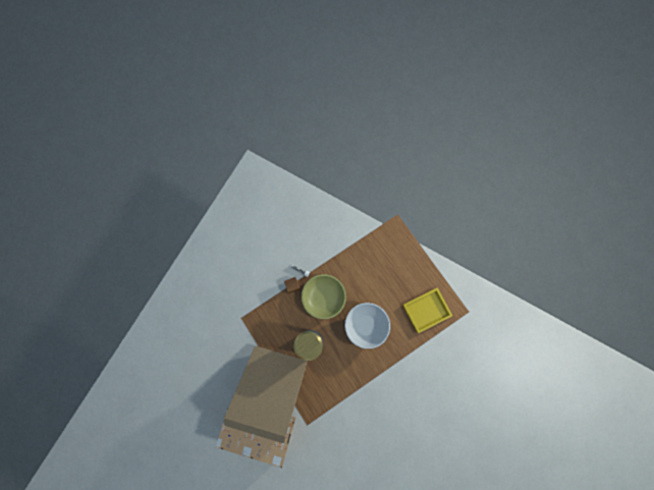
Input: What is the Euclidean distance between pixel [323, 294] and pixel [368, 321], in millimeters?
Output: 115 mm
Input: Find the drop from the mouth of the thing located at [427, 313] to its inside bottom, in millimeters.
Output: 9 mm
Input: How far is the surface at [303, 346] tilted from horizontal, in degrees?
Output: 0°
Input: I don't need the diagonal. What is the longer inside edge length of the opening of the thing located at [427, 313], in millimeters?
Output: 76 mm
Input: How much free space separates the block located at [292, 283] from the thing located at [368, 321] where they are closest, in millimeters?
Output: 120 mm
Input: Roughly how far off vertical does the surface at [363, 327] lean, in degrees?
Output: 89°
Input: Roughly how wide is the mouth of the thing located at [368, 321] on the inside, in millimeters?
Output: 90 mm
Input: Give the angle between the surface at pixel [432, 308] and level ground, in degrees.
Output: 0°
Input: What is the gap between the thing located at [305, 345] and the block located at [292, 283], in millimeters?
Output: 91 mm
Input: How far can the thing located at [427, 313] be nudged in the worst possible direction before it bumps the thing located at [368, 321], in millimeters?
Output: 53 mm
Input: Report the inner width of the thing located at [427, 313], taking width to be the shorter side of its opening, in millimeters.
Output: 60 mm
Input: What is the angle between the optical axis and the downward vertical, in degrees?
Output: 12°
